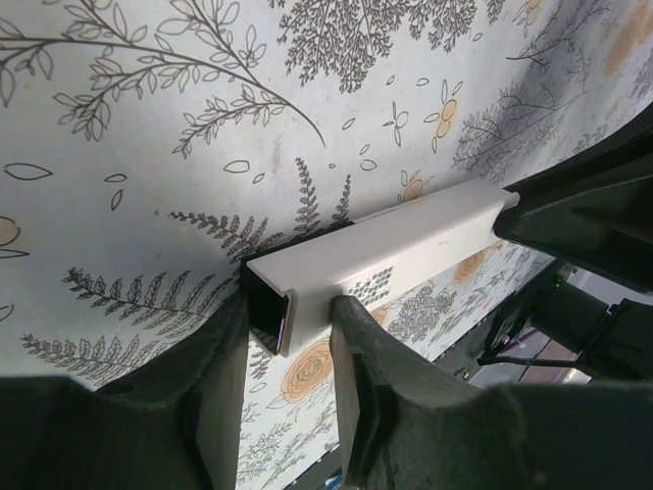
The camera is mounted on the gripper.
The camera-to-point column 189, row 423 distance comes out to 6.6 centimetres.
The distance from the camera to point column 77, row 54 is 8.0 centimetres.
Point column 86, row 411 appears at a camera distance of 4.0 centimetres.
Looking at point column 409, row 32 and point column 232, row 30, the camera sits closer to point column 232, row 30.
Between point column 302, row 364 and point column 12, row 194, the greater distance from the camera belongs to point column 302, row 364.
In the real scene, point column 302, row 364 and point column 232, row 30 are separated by 15.3 centimetres, point to point.
